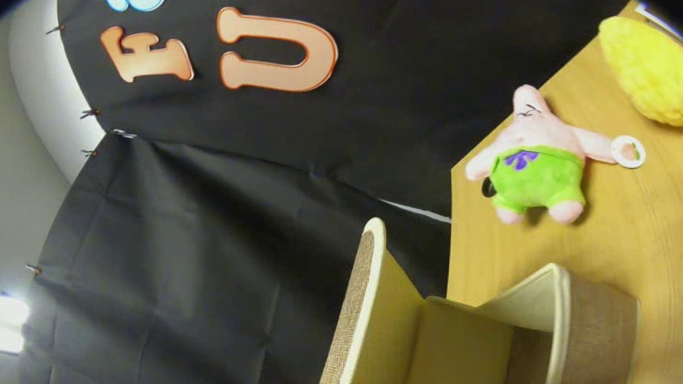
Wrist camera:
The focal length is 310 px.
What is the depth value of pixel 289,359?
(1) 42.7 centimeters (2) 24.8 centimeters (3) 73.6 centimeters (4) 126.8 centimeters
(3) 73.6 centimeters

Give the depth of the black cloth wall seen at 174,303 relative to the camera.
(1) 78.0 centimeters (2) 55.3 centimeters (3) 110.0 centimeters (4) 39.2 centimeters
(1) 78.0 centimeters

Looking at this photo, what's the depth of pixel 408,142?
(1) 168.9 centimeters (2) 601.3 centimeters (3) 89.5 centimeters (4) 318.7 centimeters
(3) 89.5 centimeters

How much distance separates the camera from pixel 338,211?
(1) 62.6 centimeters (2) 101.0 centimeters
(2) 101.0 centimeters

